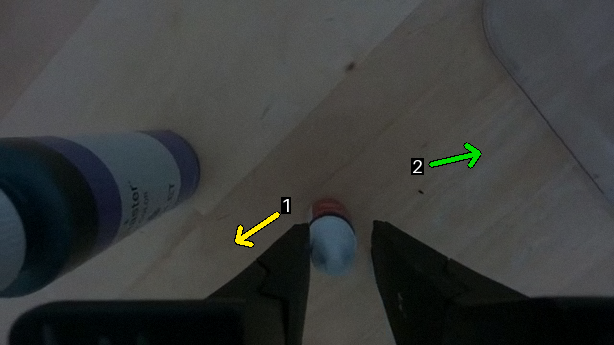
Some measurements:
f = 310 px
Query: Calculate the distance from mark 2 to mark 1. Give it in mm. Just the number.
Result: 113
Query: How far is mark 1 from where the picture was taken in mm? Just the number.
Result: 143
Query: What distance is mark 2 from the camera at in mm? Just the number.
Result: 133
